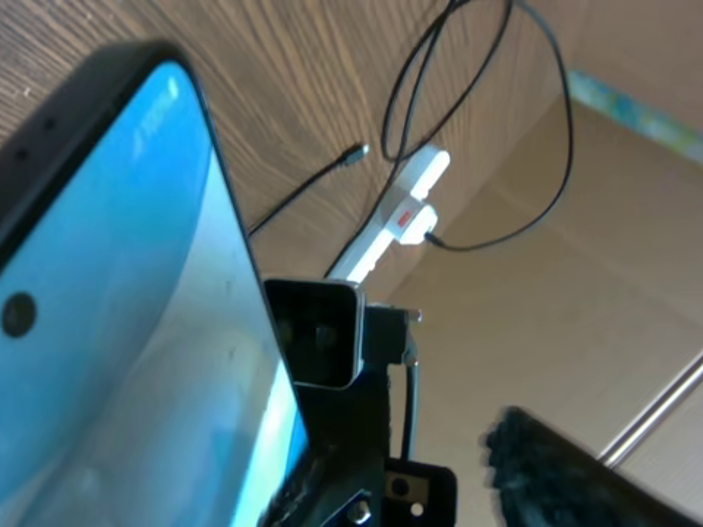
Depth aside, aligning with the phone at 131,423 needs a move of 2 centimetres to the left and 3 centimetres up.
